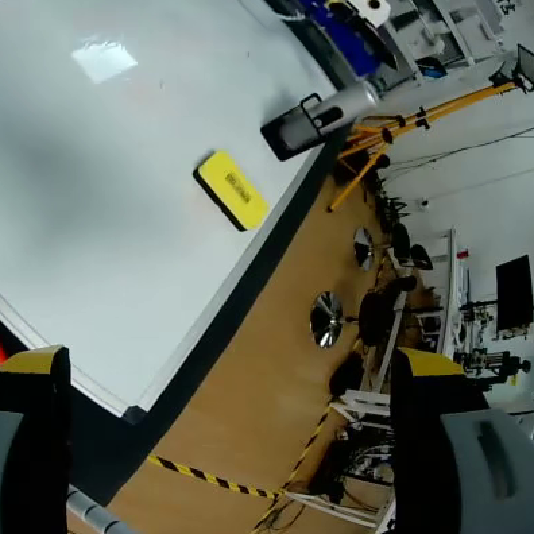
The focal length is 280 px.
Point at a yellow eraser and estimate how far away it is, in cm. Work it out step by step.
Location: (219, 175)
Endpoints: (206, 160), (259, 223)
Span in the image = √((259 − 206)² + (223 − 160)²) = 82 px
Physical span ≈ 11.0 cm
Depth = focal length × physical span / span in the image = 280 × 11.0 / 82 = 37.6 cm
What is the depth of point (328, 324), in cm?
167.5
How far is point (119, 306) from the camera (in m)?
0.275
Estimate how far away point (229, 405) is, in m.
1.186
